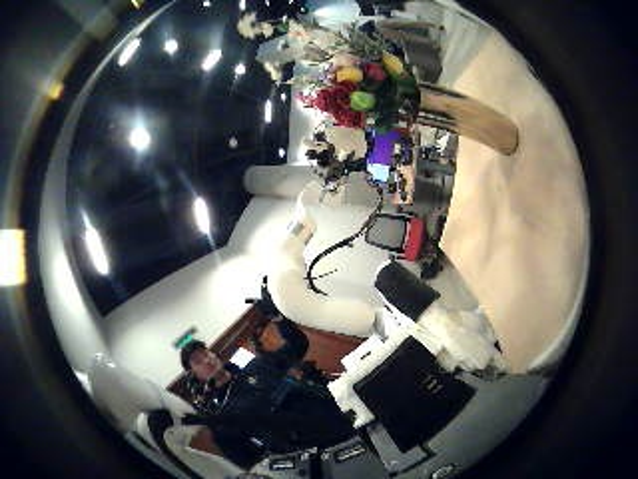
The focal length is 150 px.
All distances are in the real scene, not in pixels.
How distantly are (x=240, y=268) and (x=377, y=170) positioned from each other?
7.651ft

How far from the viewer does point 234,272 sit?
186.0cm

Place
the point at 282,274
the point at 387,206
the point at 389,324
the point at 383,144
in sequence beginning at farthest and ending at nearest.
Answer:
the point at 387,206, the point at 383,144, the point at 282,274, the point at 389,324

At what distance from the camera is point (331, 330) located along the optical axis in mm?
341

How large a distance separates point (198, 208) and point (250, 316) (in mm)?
1720

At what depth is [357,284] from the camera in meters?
1.815

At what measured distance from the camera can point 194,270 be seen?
1793mm

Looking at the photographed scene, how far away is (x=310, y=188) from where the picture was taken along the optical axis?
0.566 metres

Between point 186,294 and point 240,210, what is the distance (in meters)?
2.191

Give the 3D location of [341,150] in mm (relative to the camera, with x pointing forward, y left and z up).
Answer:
(338, -67, 210)

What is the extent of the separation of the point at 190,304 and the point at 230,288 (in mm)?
519

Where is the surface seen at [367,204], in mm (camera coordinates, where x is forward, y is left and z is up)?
(2401, -882, 520)

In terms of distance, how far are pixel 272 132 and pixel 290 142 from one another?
2.036 feet

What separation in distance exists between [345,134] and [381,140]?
67.86 inches

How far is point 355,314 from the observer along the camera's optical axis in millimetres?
334

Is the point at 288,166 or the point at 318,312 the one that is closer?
the point at 318,312

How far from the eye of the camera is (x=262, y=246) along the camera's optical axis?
226.8 centimetres

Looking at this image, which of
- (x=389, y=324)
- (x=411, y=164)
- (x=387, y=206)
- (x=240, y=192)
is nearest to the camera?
(x=389, y=324)

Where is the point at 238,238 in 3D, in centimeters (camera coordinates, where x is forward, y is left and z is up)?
(243.3, 132.0, -4.6)

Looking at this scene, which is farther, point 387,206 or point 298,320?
point 387,206

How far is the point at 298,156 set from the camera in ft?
13.050

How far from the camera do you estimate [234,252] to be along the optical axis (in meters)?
2.252

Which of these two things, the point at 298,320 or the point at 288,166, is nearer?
the point at 298,320
